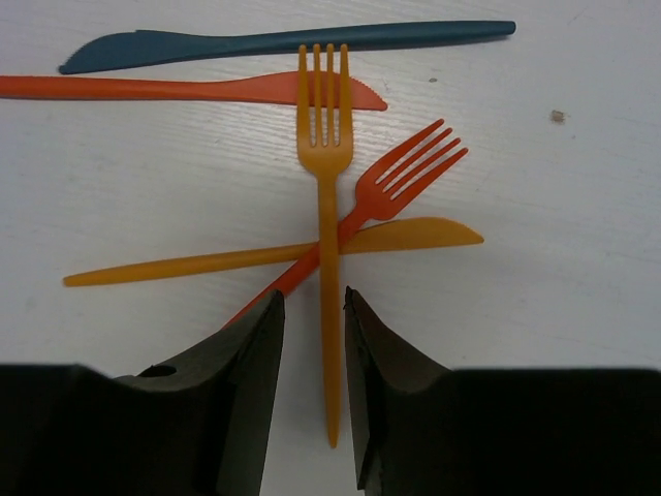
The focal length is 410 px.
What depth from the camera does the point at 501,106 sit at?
170 mm

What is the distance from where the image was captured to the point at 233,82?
6.62 inches

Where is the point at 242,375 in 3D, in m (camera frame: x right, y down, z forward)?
(-0.017, 0.023, 0.078)

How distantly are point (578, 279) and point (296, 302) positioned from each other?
129 mm

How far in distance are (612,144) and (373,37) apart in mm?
112

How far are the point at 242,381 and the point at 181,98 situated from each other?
5.42 inches

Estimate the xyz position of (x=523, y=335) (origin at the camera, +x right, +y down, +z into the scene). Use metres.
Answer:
(0.090, 0.038, 0.188)

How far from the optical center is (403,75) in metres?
0.17

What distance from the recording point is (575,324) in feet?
0.61

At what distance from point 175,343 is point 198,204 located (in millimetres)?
67

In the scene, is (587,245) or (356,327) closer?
(356,327)

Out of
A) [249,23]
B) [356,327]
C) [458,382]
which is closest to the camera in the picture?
[458,382]

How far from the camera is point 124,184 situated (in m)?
0.18

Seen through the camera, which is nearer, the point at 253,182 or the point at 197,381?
the point at 197,381

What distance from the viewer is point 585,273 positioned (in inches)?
7.19

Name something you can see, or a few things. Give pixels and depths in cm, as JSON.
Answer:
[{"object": "red-orange knife", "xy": [187, 87], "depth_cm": 16.8}, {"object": "yellow knife", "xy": [208, 264], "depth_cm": 18.1}, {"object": "yellow-orange fork", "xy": [326, 159], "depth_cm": 16.8}, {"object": "red fork", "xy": [408, 171], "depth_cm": 17.5}, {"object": "dark blue knife", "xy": [290, 43], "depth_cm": 16.5}]

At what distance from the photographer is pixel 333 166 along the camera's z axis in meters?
0.17

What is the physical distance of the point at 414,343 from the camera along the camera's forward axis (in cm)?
18.9
